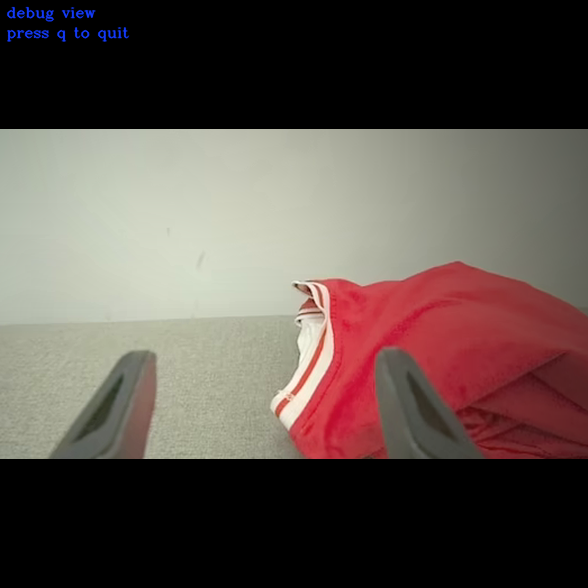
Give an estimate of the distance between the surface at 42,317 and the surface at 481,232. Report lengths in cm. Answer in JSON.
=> {"answer_cm": 50.6}
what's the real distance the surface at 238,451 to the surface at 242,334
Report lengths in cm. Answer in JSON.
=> {"answer_cm": 14.5}
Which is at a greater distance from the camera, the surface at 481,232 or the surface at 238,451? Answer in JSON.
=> {"answer": "surface at 481,232"}
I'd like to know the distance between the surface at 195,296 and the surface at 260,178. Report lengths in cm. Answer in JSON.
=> {"answer_cm": 15.5}
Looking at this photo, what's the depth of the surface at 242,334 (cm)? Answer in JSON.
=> {"answer_cm": 43.7}
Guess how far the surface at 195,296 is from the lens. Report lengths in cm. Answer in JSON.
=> {"answer_cm": 63.0}
